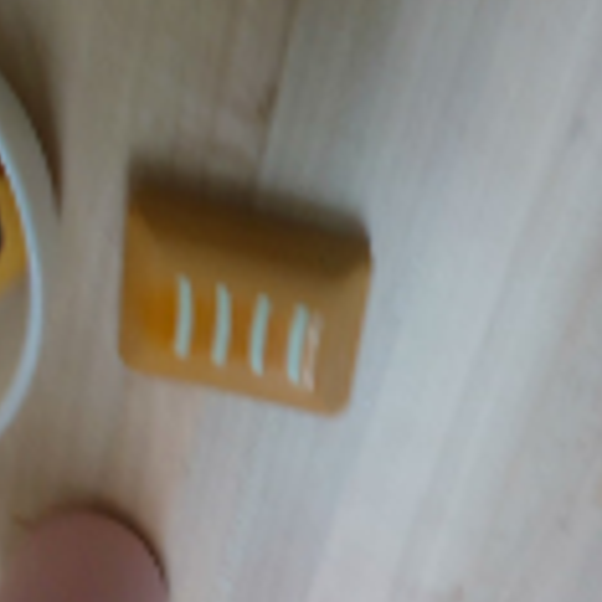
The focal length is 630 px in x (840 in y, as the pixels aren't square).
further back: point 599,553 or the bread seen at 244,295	point 599,553
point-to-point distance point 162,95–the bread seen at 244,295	62 mm
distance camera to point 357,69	223 mm
